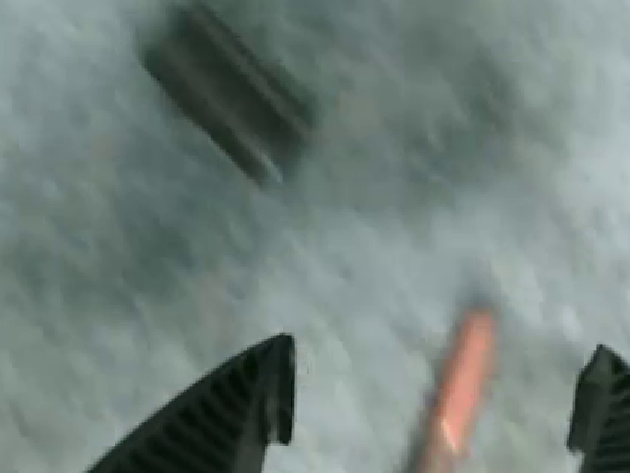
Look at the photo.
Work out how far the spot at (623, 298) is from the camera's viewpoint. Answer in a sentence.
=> That's 16.2 cm.
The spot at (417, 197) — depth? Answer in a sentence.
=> I'd say 15.5 cm.
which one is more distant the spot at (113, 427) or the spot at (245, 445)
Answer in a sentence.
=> The spot at (113, 427), it's more distant.
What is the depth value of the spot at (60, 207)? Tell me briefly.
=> Approximately 14.6 cm.
